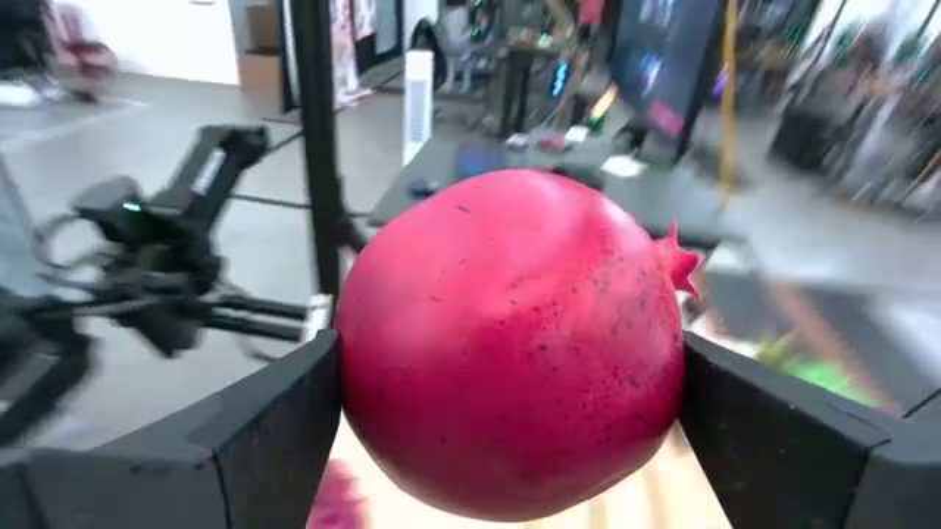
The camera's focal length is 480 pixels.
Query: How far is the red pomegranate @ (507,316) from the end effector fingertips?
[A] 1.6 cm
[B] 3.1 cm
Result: B
